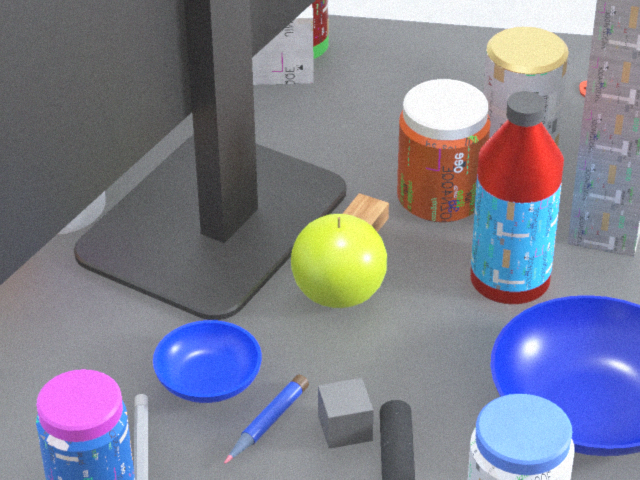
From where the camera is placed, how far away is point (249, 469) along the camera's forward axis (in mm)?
1271

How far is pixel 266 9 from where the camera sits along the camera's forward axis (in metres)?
1.434

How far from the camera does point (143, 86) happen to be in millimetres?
1301

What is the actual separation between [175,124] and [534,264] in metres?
0.320

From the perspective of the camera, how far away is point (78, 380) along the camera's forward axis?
1133 mm

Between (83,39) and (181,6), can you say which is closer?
(83,39)

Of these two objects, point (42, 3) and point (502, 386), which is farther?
point (502, 386)

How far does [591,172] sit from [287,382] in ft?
1.038

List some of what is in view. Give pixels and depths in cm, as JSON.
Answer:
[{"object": "jar", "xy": [521, 441], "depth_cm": 113.9}, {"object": "bottle", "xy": [516, 205], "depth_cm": 133.8}]

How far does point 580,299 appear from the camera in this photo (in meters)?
1.351

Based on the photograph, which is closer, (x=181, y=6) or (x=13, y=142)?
(x=13, y=142)

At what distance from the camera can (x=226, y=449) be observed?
50.65 inches

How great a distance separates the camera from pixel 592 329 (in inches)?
53.36

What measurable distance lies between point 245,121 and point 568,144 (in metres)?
0.342

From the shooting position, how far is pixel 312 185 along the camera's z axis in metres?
1.516

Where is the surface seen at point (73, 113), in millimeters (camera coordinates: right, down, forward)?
(-182, -94, 1228)

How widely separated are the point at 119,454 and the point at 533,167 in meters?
0.414

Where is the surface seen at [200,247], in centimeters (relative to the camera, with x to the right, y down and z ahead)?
(-10.5, 0.7, 145.2)
